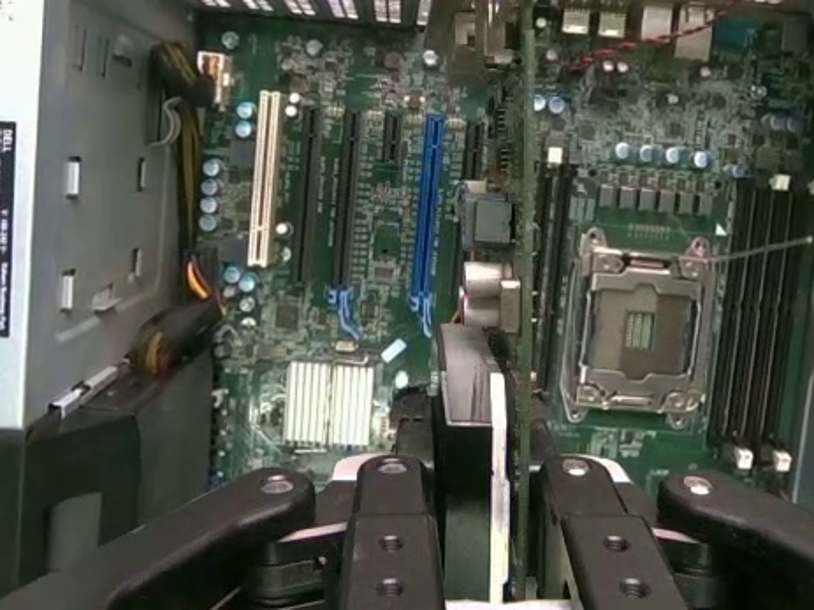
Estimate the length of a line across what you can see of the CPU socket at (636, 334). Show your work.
True span ~ 8.3 cm
Endpoints: (630, 410), (644, 252)
Span in the image = sqrt((644 - 630)**2 + (410 - 252)**2) = 159 px
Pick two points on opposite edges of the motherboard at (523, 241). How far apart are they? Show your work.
True span ~ 31.2 cm
Endpoints: (201, 237), (808, 246)
Span in the image = sqrt((808 - 201)**2 + (246 - 237)**2) = 607 px
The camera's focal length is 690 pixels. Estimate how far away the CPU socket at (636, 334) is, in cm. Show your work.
Depth = focal length * true span / span in the image = 690 * 8.3 / 159 = 36.0 cm
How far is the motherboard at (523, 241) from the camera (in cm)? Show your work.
Depth = focal length * true span / span in the image = 690 * 31.2 / 607 = 35.5 cm
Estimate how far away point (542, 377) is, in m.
0.359
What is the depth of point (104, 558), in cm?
8.3
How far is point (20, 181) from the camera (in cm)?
20.3
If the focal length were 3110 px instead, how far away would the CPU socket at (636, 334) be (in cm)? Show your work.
Depth = focal length * true span / span in the image = 3110 * 8.3 / 159 = 162.3 cm
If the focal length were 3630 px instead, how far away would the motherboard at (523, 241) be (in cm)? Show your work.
Depth = focal length * true span / span in the image = 3630 * 31.2 / 607 = 186.6 cm
